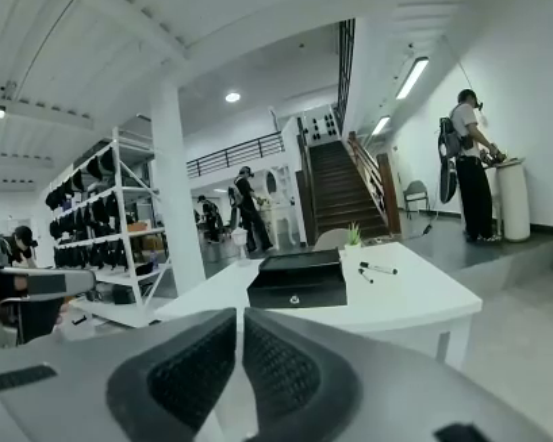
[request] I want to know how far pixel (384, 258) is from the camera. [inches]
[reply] 29.1 in
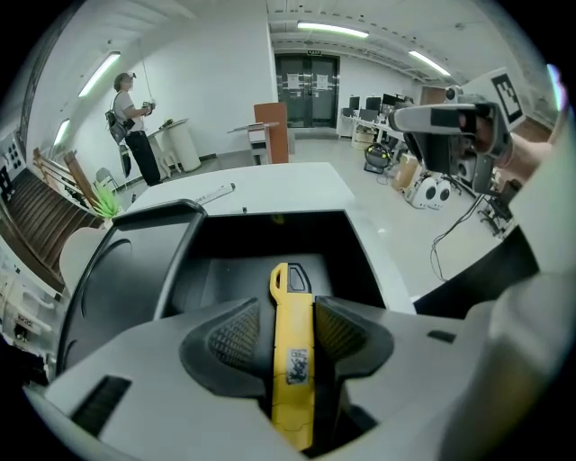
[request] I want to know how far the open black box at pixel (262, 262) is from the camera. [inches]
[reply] 5.6 in
